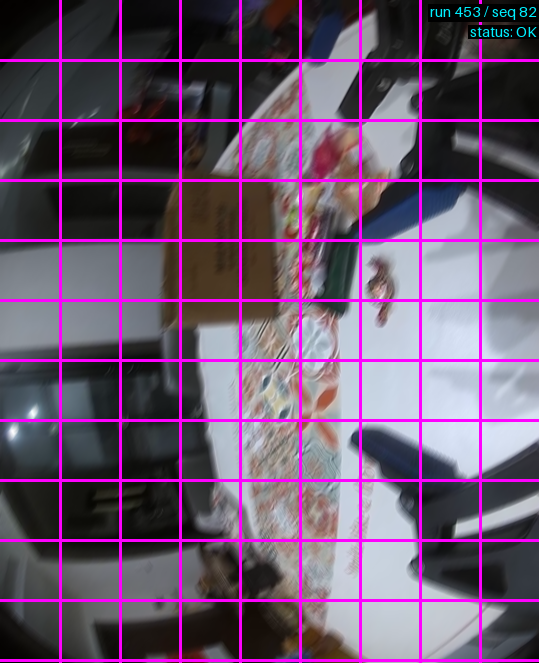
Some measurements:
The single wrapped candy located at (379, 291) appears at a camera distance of 22.1 centimetres.
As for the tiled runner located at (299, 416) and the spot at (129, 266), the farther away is the spot at (129, 266).
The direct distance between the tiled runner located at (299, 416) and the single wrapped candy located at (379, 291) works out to 21.8 centimetres.
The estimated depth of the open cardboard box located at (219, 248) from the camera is 33.6 centimetres.
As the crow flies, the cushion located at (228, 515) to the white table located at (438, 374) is 68.5 centimetres.
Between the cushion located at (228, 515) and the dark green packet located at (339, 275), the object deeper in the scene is the cushion.
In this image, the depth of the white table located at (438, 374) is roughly 18.4 centimetres.
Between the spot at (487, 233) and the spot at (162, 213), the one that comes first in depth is the spot at (487, 233).
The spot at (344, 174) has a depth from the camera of 20.6 centimetres.
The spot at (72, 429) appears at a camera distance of 118.2 centimetres.
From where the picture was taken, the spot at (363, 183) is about 19.3 centimetres away.
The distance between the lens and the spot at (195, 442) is 162.4 centimetres.
